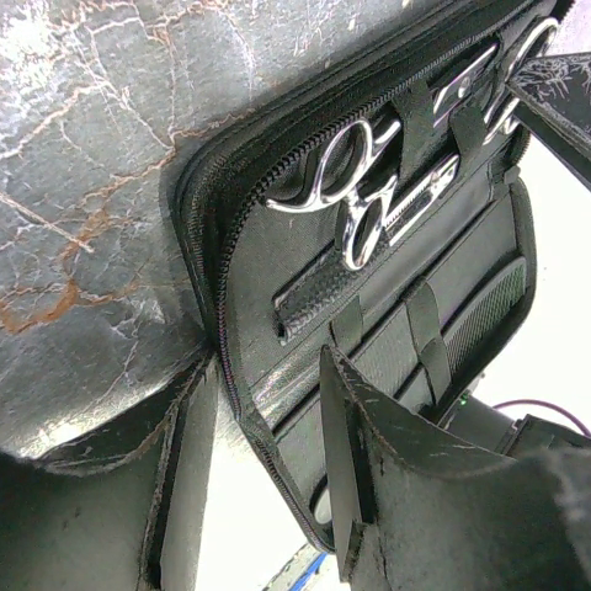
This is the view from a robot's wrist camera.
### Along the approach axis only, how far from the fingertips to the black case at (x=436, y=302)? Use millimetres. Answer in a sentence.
The approach depth from the fingertips to the black case at (x=436, y=302) is about 79 millimetres.

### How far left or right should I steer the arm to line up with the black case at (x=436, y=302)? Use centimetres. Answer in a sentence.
Measured left/right from the fingertips, the black case at (x=436, y=302) sits 8.8 centimetres right.

